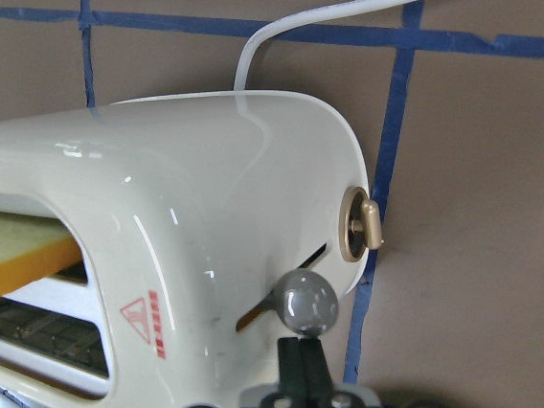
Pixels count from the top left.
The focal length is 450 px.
Is the surface at 23,385 or is the surface at 433,99 the farther one from the camera?
the surface at 433,99
What's the straight distance from the grey lever knob at 306,304 over to the surface at 433,99?
5.6 in
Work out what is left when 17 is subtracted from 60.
Subtracting 17 from 60 leaves 43.
If I'm looking through this camera, how far away is the surface at 182,214?
5.6 in
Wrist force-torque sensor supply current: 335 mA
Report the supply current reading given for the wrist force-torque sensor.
The wrist force-torque sensor's supply current is 335 mA.
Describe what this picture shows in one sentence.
A glossy white toaster with a gold-coloured dial and a slice of something yellowish in one slot sits on a brown surface marked with blue tape, with part of a dark gripper at the bottom edge.
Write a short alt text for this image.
Robot gripper beside the lever of a white toaster on a brown, blue-taped surface.
Estimate the camera's range to the grey lever knob at 306,304.
6.1 in
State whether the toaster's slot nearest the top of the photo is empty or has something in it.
It has something in it.
